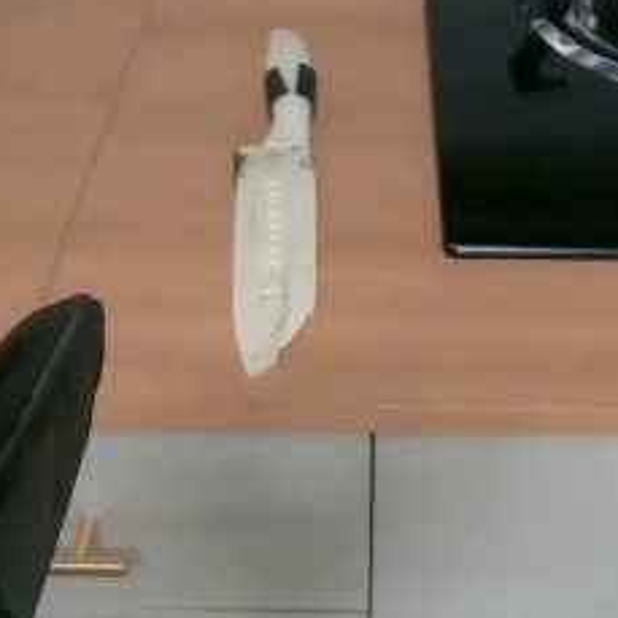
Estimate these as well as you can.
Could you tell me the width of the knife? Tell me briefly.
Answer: Close to 4.2 centimetres.
